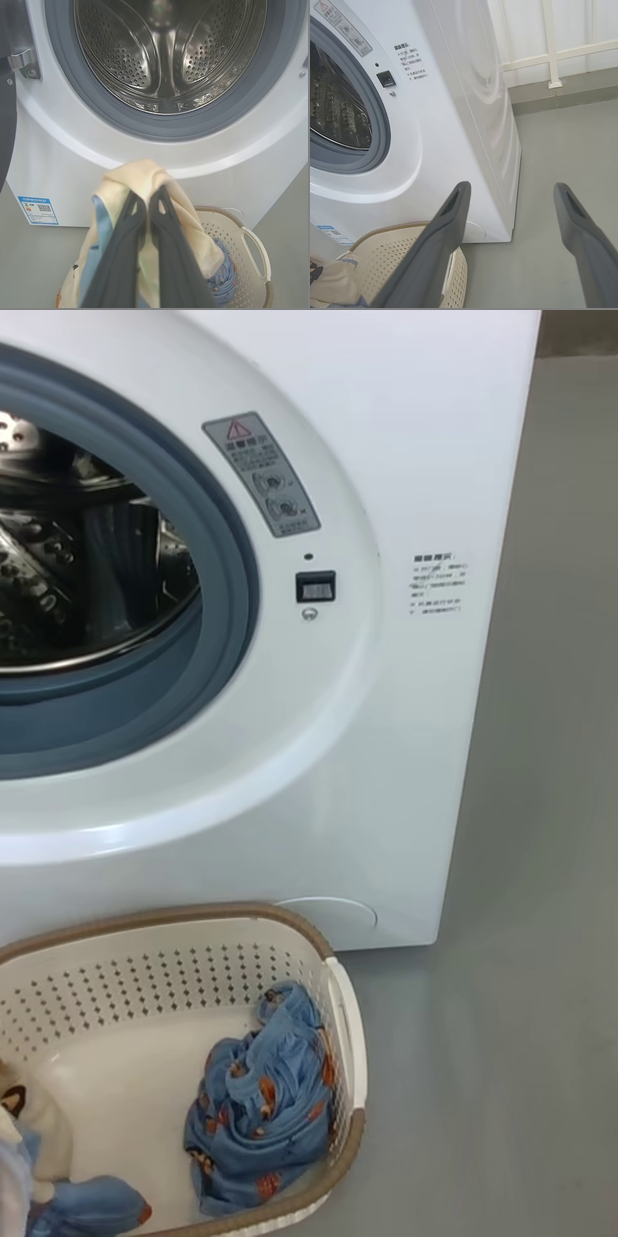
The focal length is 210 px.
Query: Distance from camera: which is greater, the surface at <315, 95> or the surface at <586, 242>?
Result: Looks like the surface at <315, 95>.
Query: Estimate how far from the lens the low kerb seen at <617, 77> is.
Result: The depth is 888 mm.
Query: Quick sanity check: the surface at <469, 275> more than 280 mm out from the camera? (Y/N)
Result: Y.
Query: Looking at this photo, what's the depth of the surface at <611, 178>?
Result: It's roughly 554 mm from the lens.
Query: What's the distance between the surface at <315, 95> and the low kerb seen at <617, 77>?
Result: About 1151 mm apart.
